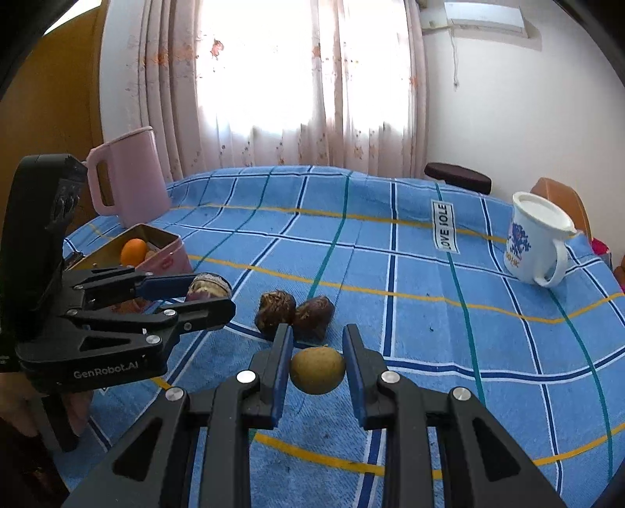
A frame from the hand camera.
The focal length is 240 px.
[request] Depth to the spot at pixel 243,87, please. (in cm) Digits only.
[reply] 90.5
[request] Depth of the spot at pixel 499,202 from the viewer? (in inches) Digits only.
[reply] 11.8
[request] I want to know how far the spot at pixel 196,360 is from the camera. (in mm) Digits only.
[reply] 167
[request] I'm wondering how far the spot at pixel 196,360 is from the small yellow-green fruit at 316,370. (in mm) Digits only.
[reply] 121
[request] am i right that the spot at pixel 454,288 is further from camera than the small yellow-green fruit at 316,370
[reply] Yes.
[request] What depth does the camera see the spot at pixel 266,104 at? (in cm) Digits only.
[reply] 104.6
